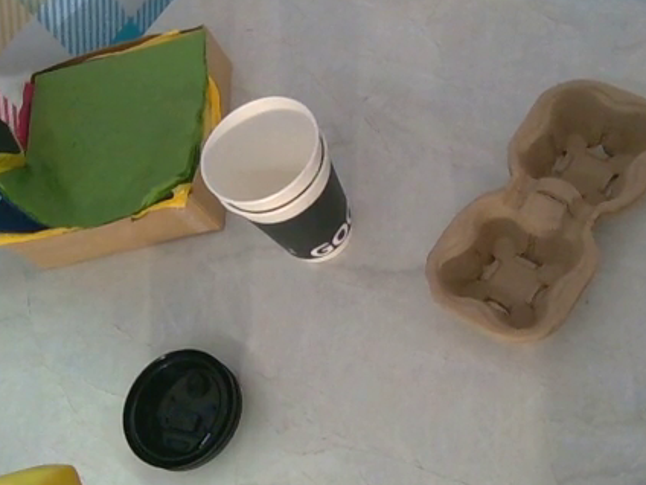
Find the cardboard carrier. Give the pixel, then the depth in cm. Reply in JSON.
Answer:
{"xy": [550, 211], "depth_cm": 40.9}

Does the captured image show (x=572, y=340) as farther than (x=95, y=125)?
No

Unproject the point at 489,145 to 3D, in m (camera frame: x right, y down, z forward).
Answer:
(0.144, -0.083, 0.508)

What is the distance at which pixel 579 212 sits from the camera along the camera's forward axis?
40.9cm

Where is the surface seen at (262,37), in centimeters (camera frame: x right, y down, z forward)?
(-6.3, -22.0, 66.1)

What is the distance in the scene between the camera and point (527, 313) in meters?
0.42

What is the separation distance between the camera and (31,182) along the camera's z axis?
585 millimetres

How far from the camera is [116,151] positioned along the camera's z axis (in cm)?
57.3

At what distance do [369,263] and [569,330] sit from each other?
166 millimetres

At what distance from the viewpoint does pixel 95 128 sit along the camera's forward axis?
1.956 feet

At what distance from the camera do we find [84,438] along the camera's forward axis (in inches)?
20.22

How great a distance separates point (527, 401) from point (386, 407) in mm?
103

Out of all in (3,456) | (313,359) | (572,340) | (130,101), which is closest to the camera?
(572,340)

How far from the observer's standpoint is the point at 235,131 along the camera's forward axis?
1.470ft

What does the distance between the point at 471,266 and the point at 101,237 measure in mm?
331

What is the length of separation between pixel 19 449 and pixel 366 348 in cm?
32.0

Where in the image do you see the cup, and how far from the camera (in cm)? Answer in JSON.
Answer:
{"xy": [282, 185], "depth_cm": 44.2}

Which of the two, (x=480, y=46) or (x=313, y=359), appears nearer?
(x=313, y=359)

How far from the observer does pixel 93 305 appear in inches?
22.61
